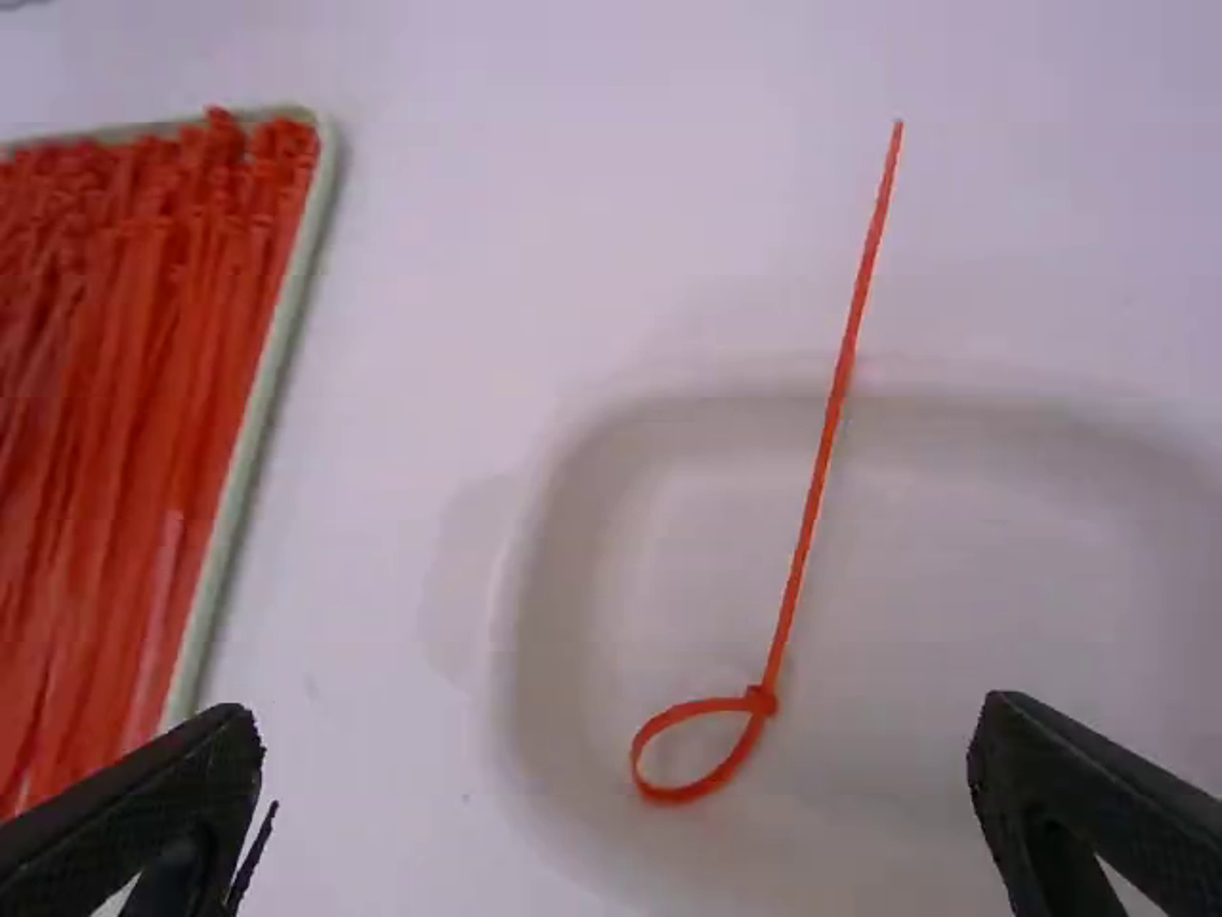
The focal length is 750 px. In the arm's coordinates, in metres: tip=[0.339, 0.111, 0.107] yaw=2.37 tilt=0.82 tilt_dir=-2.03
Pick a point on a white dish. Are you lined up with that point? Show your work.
White dish: pixel (1016, 535)
Going straight down, the gripper lands at: (770, 725)
Gap right in the picture ≈ 0.073 m
Gap up in the picture ≈ 0.050 m
Picture right, in the arm's axes = (cos(yaw), sin(yaw)) = (cos(2.37), sin(2.37)) = (-0.717, 0.697)
Picture up, in the arm's axes = (-sin(yaw), cos(yaw)) = (-0.697, -0.717)
Move = gap right * picture right + gap up * picture up = 0.073 * (-0.717, 0.697) + 0.050 * (-0.697, -0.717) = (-0.087, 0.015) m
Target = tip + move = (0.339, 0.111) + (-0.087, 0.015) = (0.252, 0.126) m
Distance to move = sqrt((-0.087)^2 + 0.015^2) = 0.088 m
Lined up (within 0.02 m)? 0.088 >= 0.02, so no
